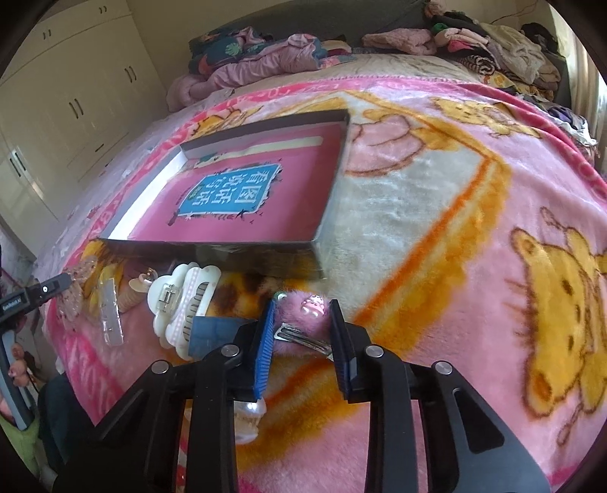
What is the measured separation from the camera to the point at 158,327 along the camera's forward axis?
135 millimetres

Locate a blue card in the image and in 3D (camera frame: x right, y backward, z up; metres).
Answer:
(213, 334), at (-0.054, -0.129, -0.052)

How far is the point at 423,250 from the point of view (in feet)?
0.477

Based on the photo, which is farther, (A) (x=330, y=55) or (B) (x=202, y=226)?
(A) (x=330, y=55)

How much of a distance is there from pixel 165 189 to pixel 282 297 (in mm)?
320

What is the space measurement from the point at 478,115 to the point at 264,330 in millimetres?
466

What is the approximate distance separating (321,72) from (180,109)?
1.083m

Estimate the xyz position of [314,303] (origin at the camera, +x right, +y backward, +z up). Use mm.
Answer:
(7, -117, -28)

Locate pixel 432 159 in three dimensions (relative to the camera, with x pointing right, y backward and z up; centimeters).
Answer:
(14.0, -20.9, 9.6)

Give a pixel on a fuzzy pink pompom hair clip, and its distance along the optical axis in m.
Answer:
(304,319), 0.113 m

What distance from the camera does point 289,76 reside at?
89.2cm

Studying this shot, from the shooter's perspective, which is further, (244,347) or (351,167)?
(351,167)

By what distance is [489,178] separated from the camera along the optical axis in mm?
172

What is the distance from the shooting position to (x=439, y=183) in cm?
18.3

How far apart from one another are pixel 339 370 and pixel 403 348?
0.192 feet

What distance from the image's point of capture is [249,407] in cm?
10.3

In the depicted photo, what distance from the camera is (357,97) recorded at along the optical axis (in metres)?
0.400

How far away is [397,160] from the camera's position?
0.223 m

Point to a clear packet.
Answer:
(110, 311)

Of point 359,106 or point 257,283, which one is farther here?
point 359,106

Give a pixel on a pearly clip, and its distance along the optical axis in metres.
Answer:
[250,421], 0.103 metres
